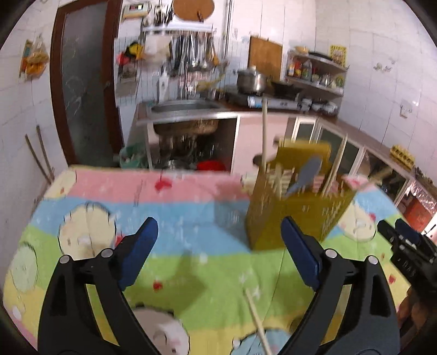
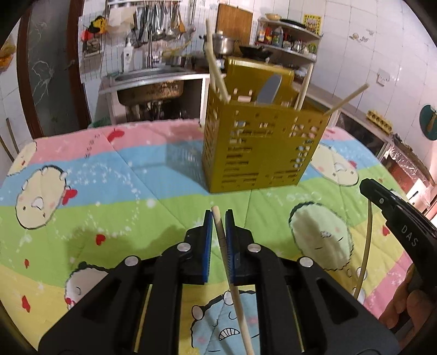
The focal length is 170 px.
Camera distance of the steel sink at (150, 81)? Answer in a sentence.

Relative to the camera, the steel sink at (150, 81) sits at a depth of 73.9 centimetres.

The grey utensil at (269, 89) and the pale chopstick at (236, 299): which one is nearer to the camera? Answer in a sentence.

Measured from the camera, the closer of the grey utensil at (269, 89) and the pale chopstick at (236, 299) is the pale chopstick.

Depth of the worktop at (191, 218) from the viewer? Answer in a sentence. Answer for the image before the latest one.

The depth at the worktop at (191, 218) is 29.7 centimetres.

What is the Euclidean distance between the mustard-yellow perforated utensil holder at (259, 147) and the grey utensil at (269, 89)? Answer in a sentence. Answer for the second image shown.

The Euclidean distance from the mustard-yellow perforated utensil holder at (259, 147) to the grey utensil at (269, 89) measures 7.9 centimetres.

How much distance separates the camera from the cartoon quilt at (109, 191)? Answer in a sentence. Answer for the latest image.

In camera coordinates, the cartoon quilt at (109, 191) has a depth of 20.0 centimetres.

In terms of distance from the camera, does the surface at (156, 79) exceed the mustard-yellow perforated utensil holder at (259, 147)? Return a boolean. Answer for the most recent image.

true

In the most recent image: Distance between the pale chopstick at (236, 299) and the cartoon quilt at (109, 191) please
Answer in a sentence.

The estimated distance from the cartoon quilt at (109, 191) to the pale chopstick at (236, 299) is 20.8 centimetres.

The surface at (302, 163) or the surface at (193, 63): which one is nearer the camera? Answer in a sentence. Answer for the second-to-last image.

The surface at (302, 163) and the surface at (193, 63) differ in depth, and the closer of them is the surface at (302, 163).

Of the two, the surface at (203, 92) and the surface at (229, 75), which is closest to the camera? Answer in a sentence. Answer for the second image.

Comparing how far the surface at (203, 92) and the surface at (229, 75) are from the camera, the nearer is the surface at (229, 75).

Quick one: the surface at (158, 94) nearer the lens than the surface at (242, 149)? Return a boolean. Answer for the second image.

false

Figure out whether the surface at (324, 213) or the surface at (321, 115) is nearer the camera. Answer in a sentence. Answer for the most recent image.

Of the surface at (321, 115) and the surface at (324, 213), the camera is closer to the surface at (321, 115).

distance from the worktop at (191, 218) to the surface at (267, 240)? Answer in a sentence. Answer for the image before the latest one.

The 3D distance between the worktop at (191, 218) and the surface at (267, 240) comes to 14.0 centimetres.

